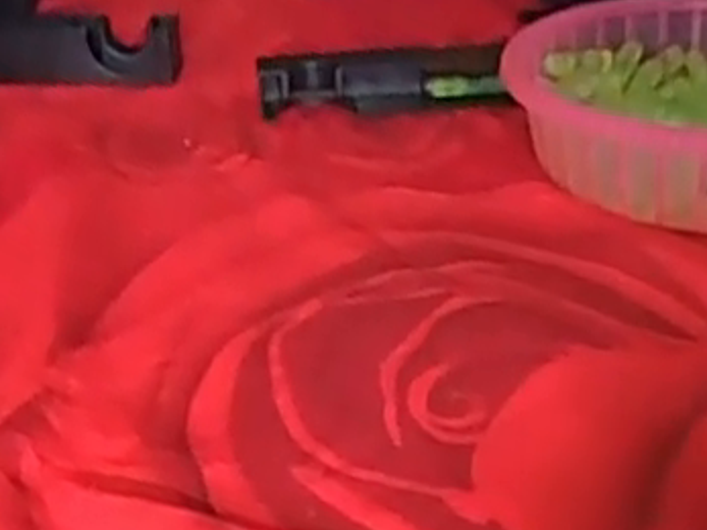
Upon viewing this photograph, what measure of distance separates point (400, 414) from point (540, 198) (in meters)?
0.152

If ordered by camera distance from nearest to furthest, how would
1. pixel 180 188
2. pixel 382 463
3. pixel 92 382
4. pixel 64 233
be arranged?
pixel 382 463 → pixel 92 382 → pixel 64 233 → pixel 180 188

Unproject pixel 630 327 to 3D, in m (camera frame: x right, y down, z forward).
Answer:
(0.090, 0.020, 0.438)

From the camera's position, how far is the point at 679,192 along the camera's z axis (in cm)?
48.6

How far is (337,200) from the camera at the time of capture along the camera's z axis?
0.534m

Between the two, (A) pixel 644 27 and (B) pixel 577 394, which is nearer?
(B) pixel 577 394

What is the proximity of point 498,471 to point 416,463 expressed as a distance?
2.4cm

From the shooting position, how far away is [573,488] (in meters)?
0.357

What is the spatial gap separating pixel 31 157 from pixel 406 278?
0.182 meters

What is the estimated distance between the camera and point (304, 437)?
0.390 m

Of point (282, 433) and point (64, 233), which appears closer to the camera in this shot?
point (282, 433)

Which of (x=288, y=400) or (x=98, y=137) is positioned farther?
(x=98, y=137)

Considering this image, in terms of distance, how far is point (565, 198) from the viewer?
516 millimetres

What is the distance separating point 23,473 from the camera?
366 mm

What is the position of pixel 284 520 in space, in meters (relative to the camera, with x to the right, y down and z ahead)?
(-0.018, 0.068, 0.357)

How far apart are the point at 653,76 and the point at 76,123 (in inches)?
9.87

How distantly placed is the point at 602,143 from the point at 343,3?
32.6 centimetres

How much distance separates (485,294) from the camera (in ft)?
1.493

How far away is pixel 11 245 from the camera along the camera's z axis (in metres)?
0.484

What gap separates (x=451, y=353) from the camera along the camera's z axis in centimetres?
42.5

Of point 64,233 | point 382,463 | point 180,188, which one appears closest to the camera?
point 382,463

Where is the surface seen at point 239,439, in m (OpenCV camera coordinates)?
(-0.033, 0.050, 0.387)

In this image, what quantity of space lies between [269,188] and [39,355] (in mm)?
152
